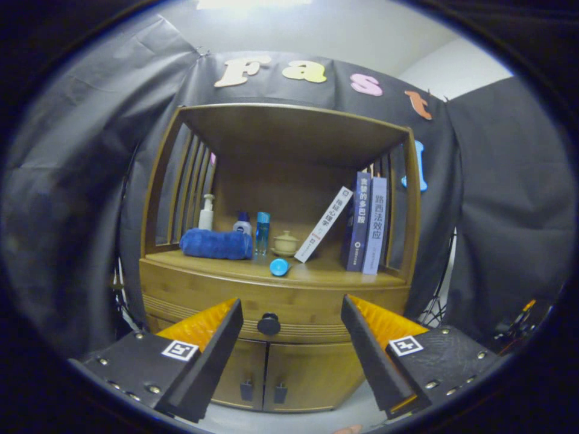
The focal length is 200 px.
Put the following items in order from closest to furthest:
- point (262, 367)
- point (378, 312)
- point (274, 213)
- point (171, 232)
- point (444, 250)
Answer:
point (378, 312) → point (262, 367) → point (171, 232) → point (274, 213) → point (444, 250)

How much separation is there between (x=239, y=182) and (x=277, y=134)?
275 millimetres

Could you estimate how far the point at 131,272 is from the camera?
0.570 meters

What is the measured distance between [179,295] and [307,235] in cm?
48.6

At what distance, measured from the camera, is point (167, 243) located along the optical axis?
424mm

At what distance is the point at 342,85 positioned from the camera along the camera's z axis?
879 millimetres

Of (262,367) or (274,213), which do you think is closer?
(262,367)

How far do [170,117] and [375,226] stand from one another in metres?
0.958

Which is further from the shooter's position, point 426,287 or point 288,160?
point 426,287

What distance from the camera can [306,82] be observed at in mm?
849

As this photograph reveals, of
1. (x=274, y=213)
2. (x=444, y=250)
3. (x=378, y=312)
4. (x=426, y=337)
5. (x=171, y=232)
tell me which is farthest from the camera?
(x=444, y=250)

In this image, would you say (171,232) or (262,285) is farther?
(171,232)

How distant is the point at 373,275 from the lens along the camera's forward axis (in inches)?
15.74

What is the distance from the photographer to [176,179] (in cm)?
43.6

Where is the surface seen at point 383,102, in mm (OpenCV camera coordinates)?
(556, -793, 892)

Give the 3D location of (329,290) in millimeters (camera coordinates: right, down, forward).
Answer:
(69, 146, 315)

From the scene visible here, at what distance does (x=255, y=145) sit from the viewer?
1.900 ft

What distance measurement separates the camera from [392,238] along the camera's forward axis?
1.475ft

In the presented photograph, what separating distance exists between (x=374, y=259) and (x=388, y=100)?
1133 mm

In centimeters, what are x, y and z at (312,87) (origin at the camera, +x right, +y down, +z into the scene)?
(11.8, -81.2, 84.7)

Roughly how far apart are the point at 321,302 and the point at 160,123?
0.973 meters

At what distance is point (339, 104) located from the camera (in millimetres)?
843

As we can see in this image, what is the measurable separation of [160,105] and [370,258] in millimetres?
1053
